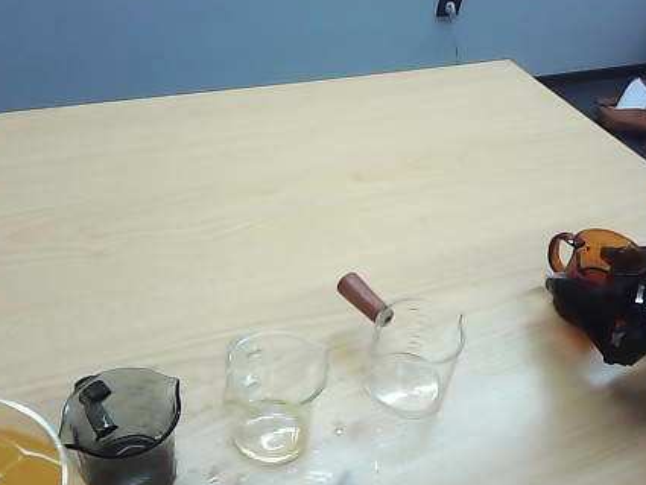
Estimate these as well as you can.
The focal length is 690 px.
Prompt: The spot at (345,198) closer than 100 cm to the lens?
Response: Yes

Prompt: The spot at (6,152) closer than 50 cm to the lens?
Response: No

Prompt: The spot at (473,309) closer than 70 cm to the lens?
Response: Yes

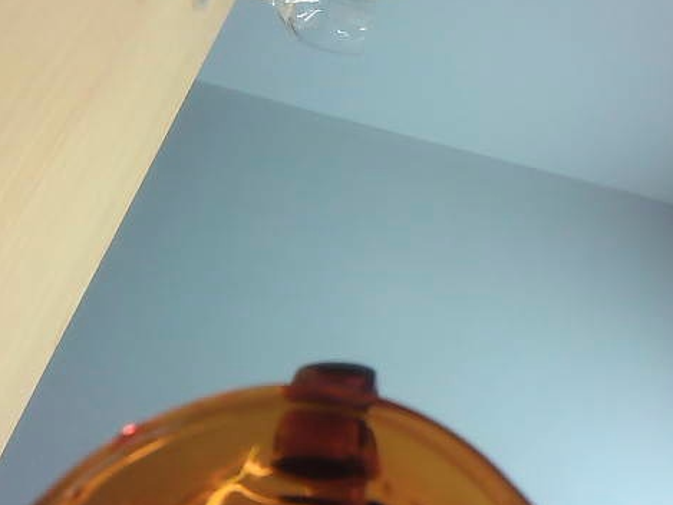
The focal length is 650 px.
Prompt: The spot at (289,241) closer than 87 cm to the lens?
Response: No

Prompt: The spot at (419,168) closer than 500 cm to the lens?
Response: Yes

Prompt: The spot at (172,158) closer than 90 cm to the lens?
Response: No

